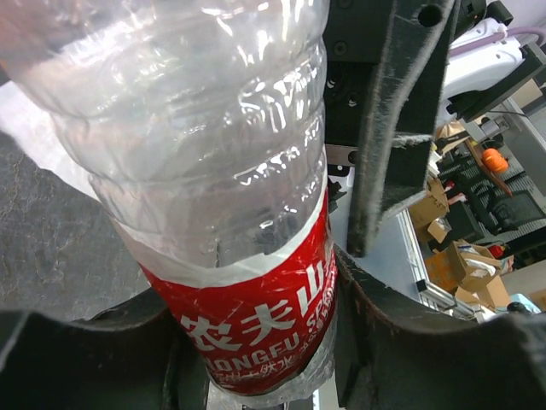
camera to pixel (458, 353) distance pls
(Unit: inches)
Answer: 1.7 inches
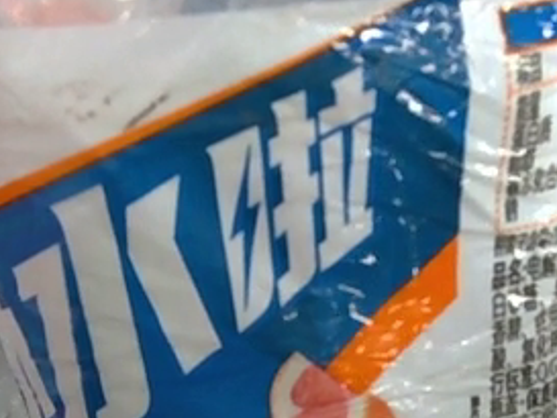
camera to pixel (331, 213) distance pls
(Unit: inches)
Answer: 2.4 inches
